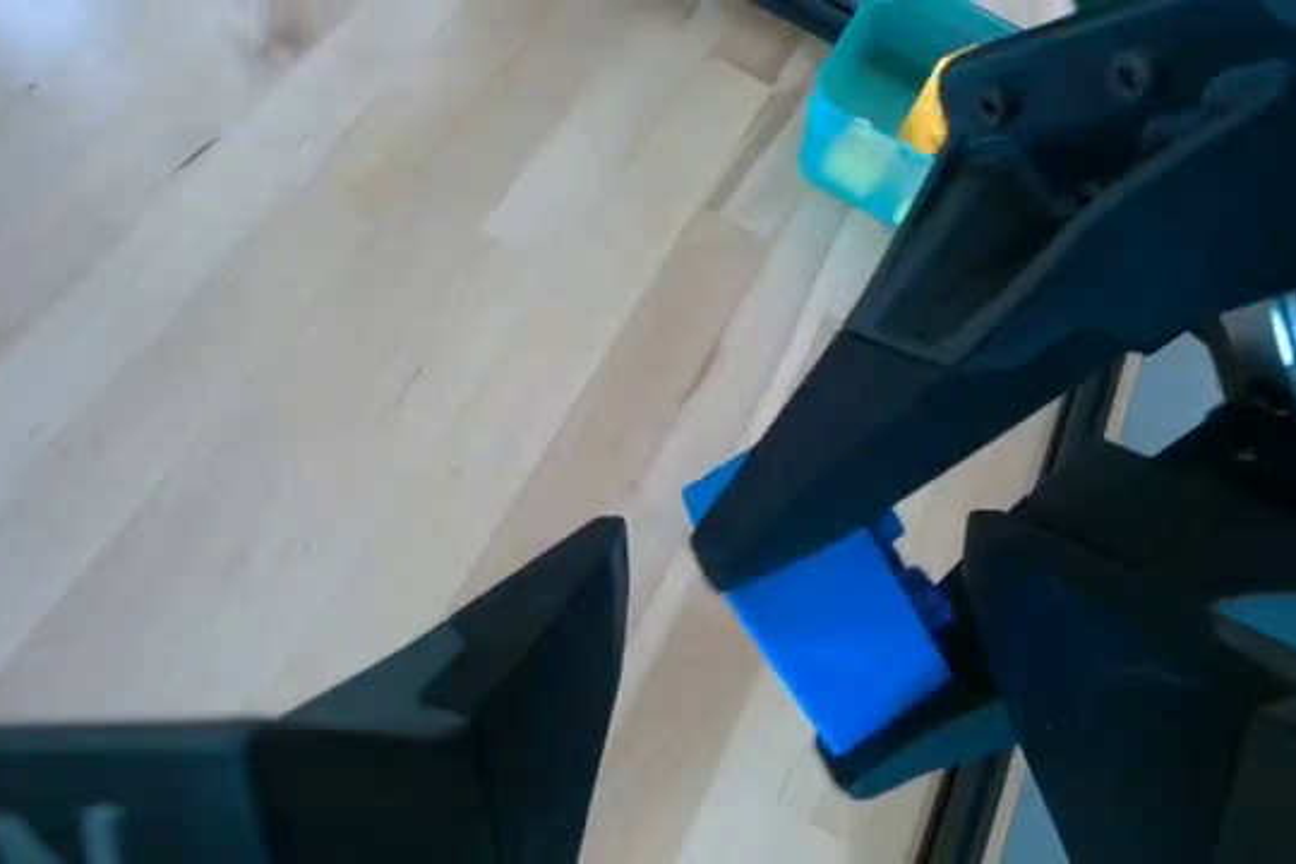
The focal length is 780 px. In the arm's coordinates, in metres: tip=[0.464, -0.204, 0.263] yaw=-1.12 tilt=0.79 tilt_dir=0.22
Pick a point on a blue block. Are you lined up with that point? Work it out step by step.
Blue block: pixel (834, 622)
Spot straight below the gripper: (791, 563)
Gap right in the picture: about 0.002 m
Gap up in the picture: about -0.010 m
Picture right, in the arm's axes = (cos(yaw), sin(yaw)) = (cos(-1.12), sin(-1.12)) = (0.436, -0.900)
Picture up, in the arm's axes = (-sin(yaw), cos(yaw)) = (0.900, 0.436)
Move = gap right * picture right + gap up * picture up = 0.002 * (0.436, -0.900) + (-0.010) * (0.900, 0.436) = (-0.008, -0.006) m
New position = tip + move = (0.464, -0.204) + (-0.008, -0.006) = (0.456, -0.210) m
Length of the move = sqrt((-0.008)^2 + (-0.006)^2) = 0.010 m
Lined up (within 0.02 m)? 0.010 < 0.02, so yes
